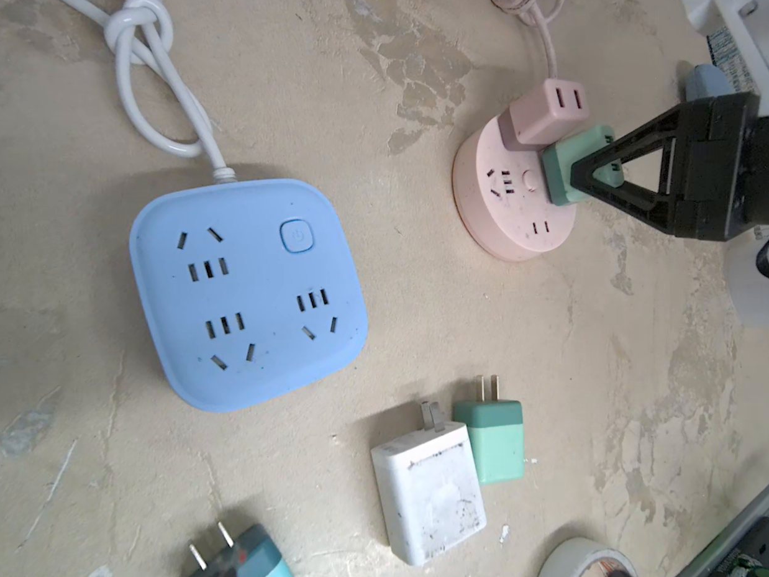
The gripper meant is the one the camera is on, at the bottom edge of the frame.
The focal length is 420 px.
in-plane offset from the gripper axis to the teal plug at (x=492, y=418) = Right 5 cm / down 9 cm.
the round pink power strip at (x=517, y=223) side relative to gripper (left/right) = Right.
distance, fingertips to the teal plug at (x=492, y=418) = 17 cm.
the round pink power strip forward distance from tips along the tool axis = 23 cm.
